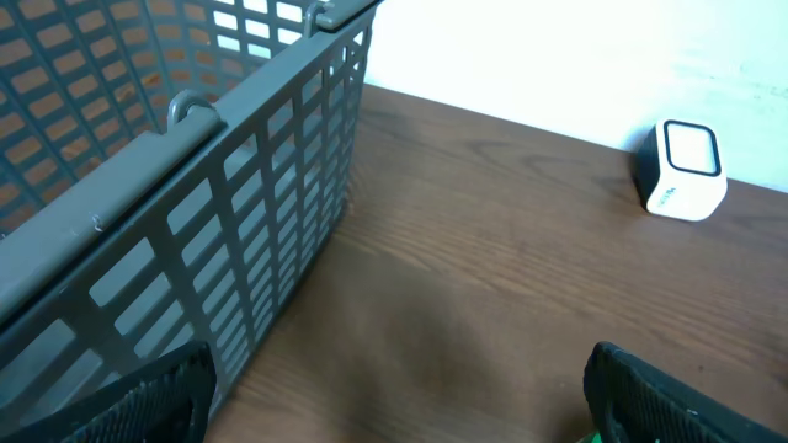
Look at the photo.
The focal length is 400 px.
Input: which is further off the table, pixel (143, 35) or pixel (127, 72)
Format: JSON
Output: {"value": "pixel (143, 35)"}
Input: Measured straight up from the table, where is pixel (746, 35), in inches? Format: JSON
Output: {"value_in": 7.5}
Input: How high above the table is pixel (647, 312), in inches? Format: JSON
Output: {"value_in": 0.0}
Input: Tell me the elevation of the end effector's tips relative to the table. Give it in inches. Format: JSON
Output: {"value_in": 10.5}
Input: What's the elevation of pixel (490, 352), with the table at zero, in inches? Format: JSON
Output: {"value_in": 0.0}
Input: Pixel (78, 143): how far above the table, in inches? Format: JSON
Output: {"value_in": 3.6}
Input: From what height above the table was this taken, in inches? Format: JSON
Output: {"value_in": 14.2}
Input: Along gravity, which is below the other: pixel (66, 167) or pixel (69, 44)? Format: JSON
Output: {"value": "pixel (66, 167)"}
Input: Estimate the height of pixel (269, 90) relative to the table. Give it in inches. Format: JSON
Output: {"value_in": 10.5}
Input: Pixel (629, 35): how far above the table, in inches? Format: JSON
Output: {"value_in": 6.4}
